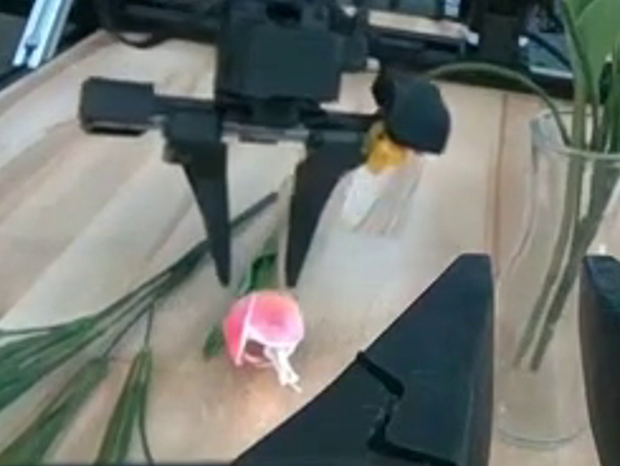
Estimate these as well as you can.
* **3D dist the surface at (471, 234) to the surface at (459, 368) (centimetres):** 45.3
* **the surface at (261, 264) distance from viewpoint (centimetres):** 47.1
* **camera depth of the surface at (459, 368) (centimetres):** 7.4
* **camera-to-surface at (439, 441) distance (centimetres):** 6.3
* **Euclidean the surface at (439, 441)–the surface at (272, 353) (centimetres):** 32.5
